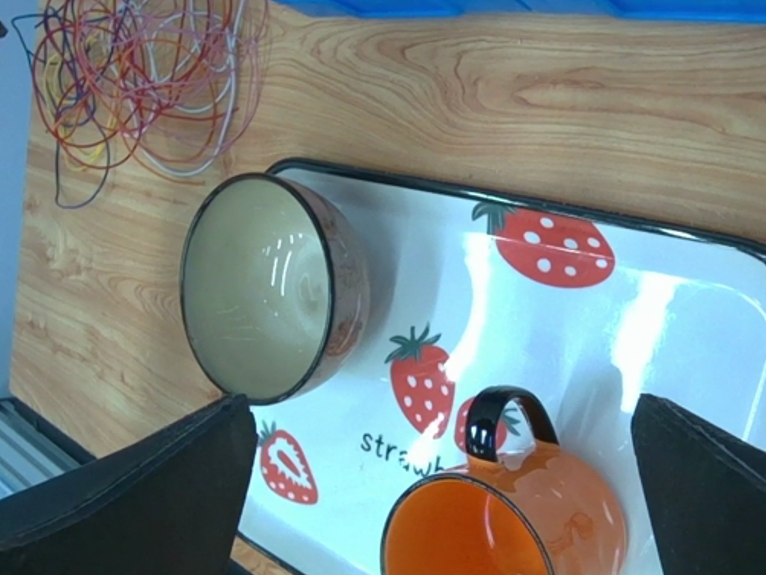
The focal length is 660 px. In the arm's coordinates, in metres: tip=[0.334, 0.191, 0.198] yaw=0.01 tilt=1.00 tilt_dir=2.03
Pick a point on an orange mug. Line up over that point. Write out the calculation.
Orange mug: at (505, 537)
Spot straight below the gripper: (671, 357)
Gap right in the image ≈ -0.084 m
Gap up in the image ≈ -0.097 m
Image right, in the arm's axes = (cos(yaw), sin(yaw)) = (cos(0.01), sin(0.01)) = (1.000, 0.010)
Image up, in the arm's axes = (-sin(yaw), cos(yaw)) = (-0.010, 1.000)
Move = gap right × image right + gap up × image up = -0.084 × (1.000, 0.010) + (-0.097) × (-0.010, 1.000) = (-0.083, -0.098) m
Goal = tip + move = (0.334, 0.191) + (-0.083, -0.098) = (0.251, 0.093) m
Distance to move = √((-0.083)² + (-0.098)²) = 0.128 m
Lined up before the move (within 0.02 m)? 0.128 ≥ 0.02, so no
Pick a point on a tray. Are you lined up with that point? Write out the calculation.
Tray: at (676, 316)
Spot straight below the gripper: (671, 357)
Gap right in the image ≈ 0.002 m
Gap up in the image ≈ 0.019 m
Image right, in the arm's axes = (cos(yaw), sin(yaw)) = (cos(0.01), sin(0.01)) = (1.000, 0.010)
Image up, in the arm's axes = (-sin(yaw), cos(yaw)) = (-0.010, 1.000)
Move = gap right × image right + gap up × image up = 0.002 × (1.000, 0.010) + 0.019 × (-0.010, 1.000) = (0.002, 0.019) m
Goal = tip + move = (0.334, 0.191) + (0.002, 0.019) = (0.336, 0.210) m
Distance to move = √(0.002² + 0.019²) = 0.019 m
Lined up (within 0.02 m)? 0.019 < 0.02, so yes
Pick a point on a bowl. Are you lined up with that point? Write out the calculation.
Bowl: at (275, 263)
Spot straight below the gripper: (671, 357)
Gap right in the image ≈ -0.239 m
Gap up in the image ≈ 0.053 m
Image right, in the arm's axes = (cos(yaw), sin(yaw)) = (cos(0.01), sin(0.01)) = (1.000, 0.010)
Image up, in the arm's axes = (-sin(yaw), cos(yaw)) = (-0.010, 1.000)
Move = gap right × image right + gap up × image up = -0.239 × (1.000, 0.010) + 0.053 × (-0.010, 1.000) = (-0.240, 0.051) m
Goal = tip + move = (0.334, 0.191) + (-0.240, 0.051) = (0.094, 0.242) m
Distance to move = √((-0.240)² + 0.051²) = 0.245 m
Lined up (within 0.02 m)? 0.245 ≥ 0.02, so no
